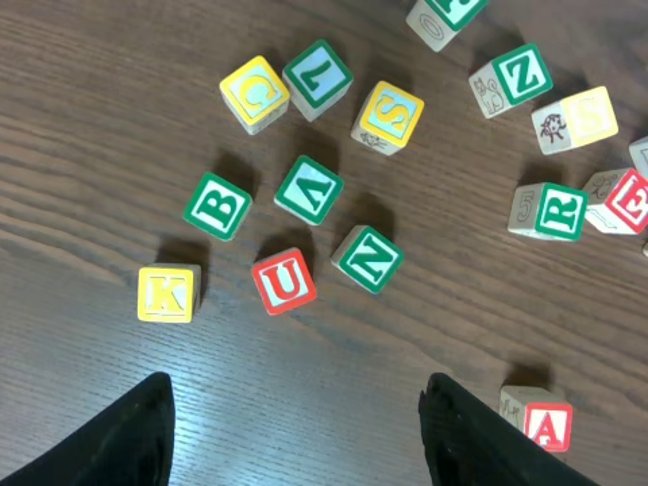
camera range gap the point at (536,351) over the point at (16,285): 4.6 cm
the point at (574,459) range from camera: 30.8 cm
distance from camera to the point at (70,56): 25.7 cm
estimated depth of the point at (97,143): 26.1 cm
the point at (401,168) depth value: 28.6 cm
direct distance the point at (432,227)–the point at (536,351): 11.1 cm
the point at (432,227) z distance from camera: 29.0 cm
